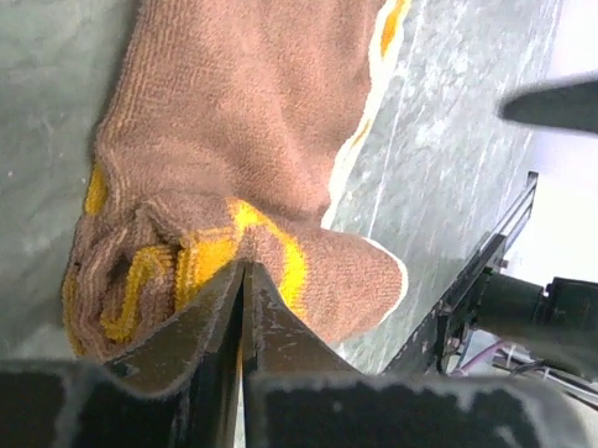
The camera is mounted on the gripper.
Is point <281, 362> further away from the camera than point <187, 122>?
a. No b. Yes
a.
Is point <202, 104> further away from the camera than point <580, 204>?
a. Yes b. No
b.
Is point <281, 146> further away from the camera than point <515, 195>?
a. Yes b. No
b.
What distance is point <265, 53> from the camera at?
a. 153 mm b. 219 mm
a.
